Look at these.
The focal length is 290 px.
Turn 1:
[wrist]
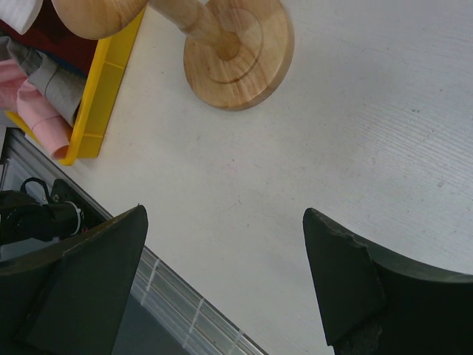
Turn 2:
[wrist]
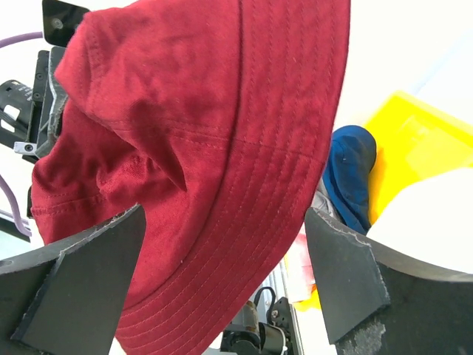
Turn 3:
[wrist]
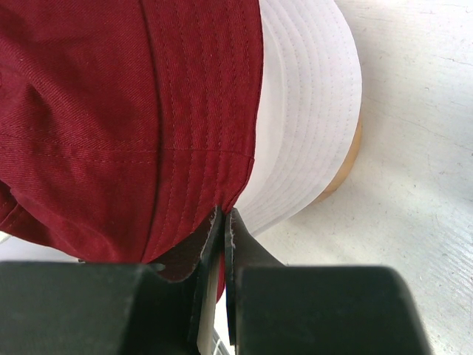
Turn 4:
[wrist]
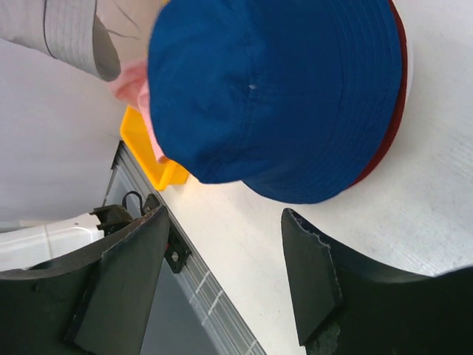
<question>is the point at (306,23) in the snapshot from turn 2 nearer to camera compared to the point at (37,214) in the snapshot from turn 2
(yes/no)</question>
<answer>yes</answer>
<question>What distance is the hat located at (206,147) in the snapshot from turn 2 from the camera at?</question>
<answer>It's about 15.0 cm away.</answer>
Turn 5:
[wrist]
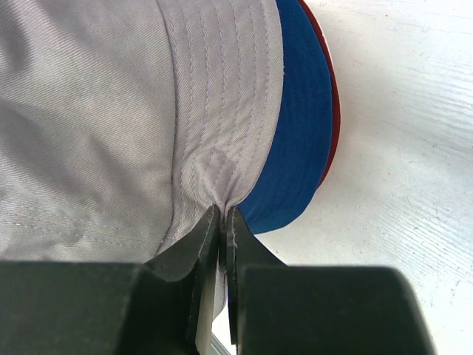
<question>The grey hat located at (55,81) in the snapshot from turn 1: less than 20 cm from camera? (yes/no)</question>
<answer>no</answer>
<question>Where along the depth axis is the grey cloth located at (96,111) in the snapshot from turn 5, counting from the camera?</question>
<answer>About 13.3 cm.</answer>
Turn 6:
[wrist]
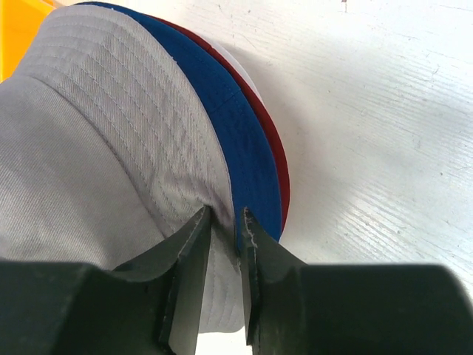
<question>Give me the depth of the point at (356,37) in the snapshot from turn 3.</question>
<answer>That's 24.6 cm.</answer>
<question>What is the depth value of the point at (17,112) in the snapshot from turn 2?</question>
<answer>Close to 29.8 cm.</answer>
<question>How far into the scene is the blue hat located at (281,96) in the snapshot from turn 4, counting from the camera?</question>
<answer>It's about 19.8 cm away.</answer>
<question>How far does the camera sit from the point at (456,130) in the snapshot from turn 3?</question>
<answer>It's 19.1 cm away.</answer>
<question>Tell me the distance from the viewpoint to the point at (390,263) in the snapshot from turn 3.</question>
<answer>About 23.0 cm from the camera.</answer>
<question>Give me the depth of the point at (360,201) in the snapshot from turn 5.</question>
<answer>Close to 27.7 cm.</answer>
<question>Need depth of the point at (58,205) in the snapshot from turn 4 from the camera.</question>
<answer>Looks like 82.4 cm.</answer>
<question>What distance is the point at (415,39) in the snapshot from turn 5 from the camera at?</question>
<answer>It's about 23.2 cm away.</answer>
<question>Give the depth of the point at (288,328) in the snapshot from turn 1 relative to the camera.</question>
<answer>About 36.2 cm.</answer>
